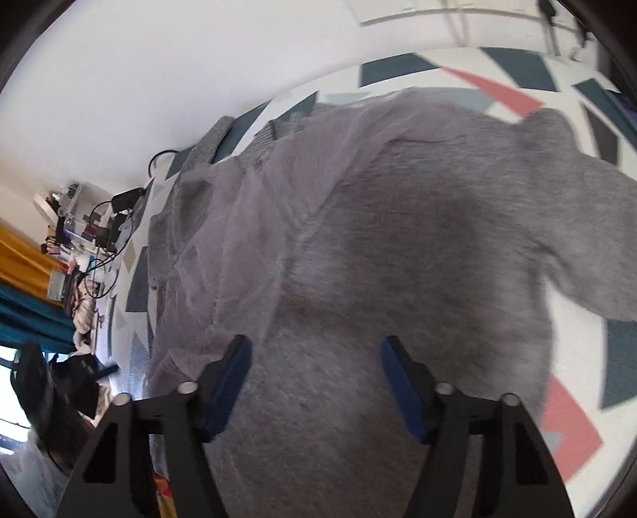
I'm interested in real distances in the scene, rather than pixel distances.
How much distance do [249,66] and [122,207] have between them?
58.3 centimetres

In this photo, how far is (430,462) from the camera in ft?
0.133

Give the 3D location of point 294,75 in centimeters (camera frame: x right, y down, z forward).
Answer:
(-3.2, -27.6, 26.6)

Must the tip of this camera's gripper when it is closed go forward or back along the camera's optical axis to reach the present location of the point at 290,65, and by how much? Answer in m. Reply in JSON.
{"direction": "forward", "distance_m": 0.122}

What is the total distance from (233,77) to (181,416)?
1.329ft

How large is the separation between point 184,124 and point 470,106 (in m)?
0.466

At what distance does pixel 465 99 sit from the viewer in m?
0.171

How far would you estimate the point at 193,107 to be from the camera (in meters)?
0.322

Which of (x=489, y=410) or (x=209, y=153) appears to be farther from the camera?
(x=209, y=153)

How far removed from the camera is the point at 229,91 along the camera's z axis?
29.4cm

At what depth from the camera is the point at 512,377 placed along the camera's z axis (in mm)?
97

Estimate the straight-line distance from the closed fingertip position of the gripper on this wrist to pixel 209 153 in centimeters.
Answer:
34.8

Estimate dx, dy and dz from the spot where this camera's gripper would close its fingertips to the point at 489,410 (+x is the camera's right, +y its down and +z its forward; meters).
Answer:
(0.054, 0.008, -0.076)

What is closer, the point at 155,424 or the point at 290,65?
the point at 155,424

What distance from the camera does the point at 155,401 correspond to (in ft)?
0.193

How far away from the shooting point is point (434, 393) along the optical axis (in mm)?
65

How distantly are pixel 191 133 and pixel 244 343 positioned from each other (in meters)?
0.466

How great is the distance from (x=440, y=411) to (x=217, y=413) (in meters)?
0.070

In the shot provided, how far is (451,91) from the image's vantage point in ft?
0.595

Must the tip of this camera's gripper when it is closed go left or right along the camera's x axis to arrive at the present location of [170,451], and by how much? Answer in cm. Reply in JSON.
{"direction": "left", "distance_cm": 3.8}

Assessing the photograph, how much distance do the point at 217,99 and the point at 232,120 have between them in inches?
1.99

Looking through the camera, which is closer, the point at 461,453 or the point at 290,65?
the point at 461,453

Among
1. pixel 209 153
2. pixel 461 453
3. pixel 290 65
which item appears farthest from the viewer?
pixel 209 153

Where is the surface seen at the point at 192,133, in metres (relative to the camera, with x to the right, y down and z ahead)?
(-0.246, -0.269, 0.384)

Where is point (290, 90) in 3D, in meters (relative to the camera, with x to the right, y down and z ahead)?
(-0.039, -0.267, 0.293)

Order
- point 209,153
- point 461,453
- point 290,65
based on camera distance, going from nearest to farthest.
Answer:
point 461,453, point 290,65, point 209,153

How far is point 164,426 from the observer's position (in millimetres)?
48
